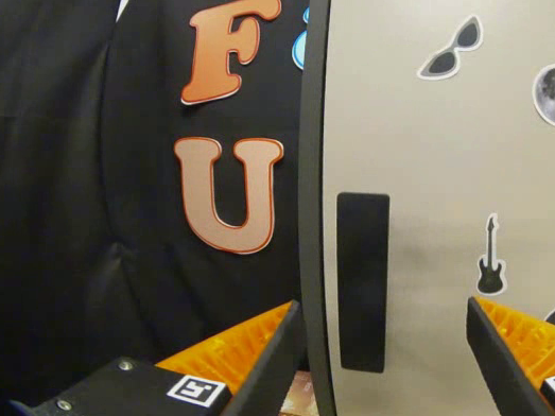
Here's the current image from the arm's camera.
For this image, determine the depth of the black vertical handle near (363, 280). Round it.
8 inches
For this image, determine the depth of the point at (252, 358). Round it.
5 inches
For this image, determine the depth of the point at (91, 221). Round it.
29 inches
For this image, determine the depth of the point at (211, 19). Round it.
34 inches
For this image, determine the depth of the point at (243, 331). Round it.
5 inches
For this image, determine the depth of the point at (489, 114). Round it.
7 inches
